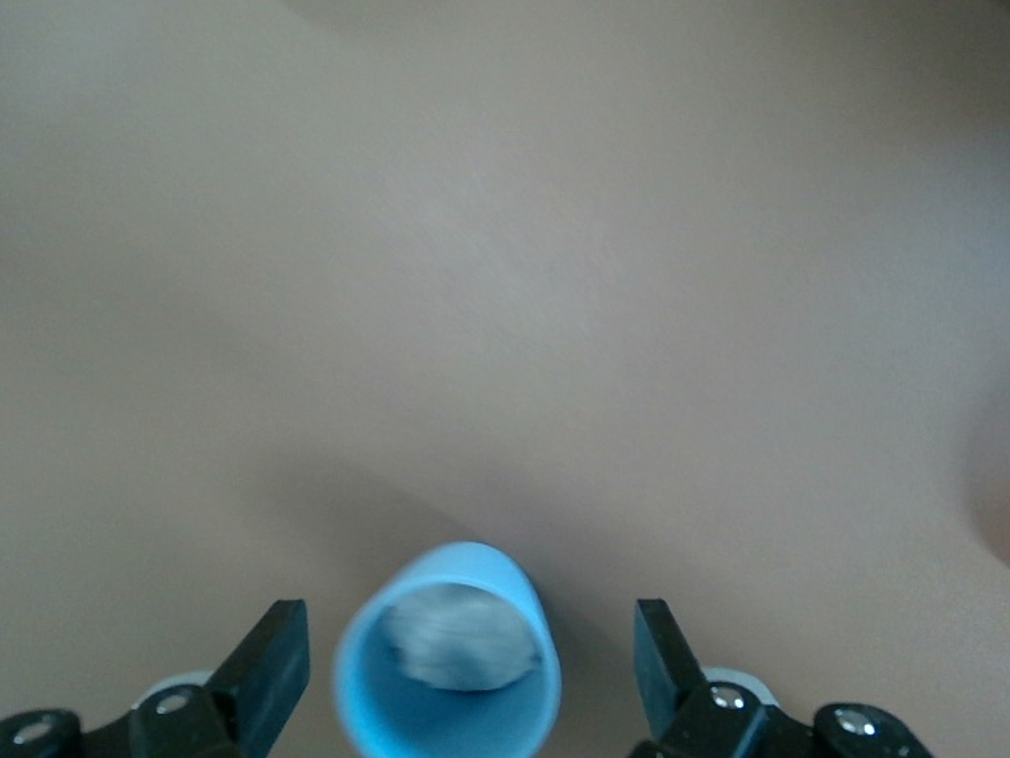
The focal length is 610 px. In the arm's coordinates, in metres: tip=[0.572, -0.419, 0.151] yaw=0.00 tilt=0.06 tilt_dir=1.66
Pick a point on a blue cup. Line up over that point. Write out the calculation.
Blue cup: pixel (395, 717)
Where the gripper would land: (492, 497)
Error right in the image ≈ -0.041 m
Error up in the image ≈ -0.080 m
Image right, in the arm's axes = (cos(yaw), sin(yaw)) = (cos(0.00), sin(0.00)) = (1.000, 0.000)
Image up, in the arm's axes = (-sin(yaw), cos(yaw)) = (0.000, 1.000)
Move = error right · image right + error up · image up = -0.041 · (1.000, 0.000) + (-0.080) · (0.000, 1.000) = (-0.041, -0.080) m
New position = tip + move = (0.572, -0.419) + (-0.041, -0.080) = (0.531, -0.499) m
Length of the move = √((-0.041)² + (-0.080)²) = 0.090 m
Lined up already (within 0.02 m)? 0.090 ≥ 0.02, so no
